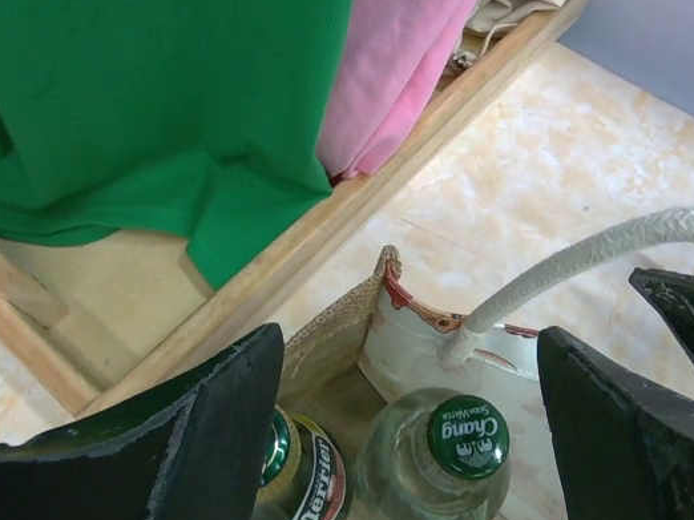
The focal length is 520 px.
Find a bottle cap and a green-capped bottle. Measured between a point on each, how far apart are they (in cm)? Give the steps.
Bottle cap: pixel (467, 431), depth ≈ 16.2 cm
Green-capped bottle: pixel (431, 472), depth ≈ 17.2 cm
Offset across the image ≈ 2.0 cm
Depth offset = 17.2 − 16.2 = 1.0 cm
Total distance = √(offset across the image² + depth offset²) = √(2.0² + 1.0²) = 2.2 cm
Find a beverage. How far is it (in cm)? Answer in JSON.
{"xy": [303, 498], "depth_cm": 17.7}
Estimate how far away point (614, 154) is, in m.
0.458
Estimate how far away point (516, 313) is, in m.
0.374
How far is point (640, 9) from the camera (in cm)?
50.9
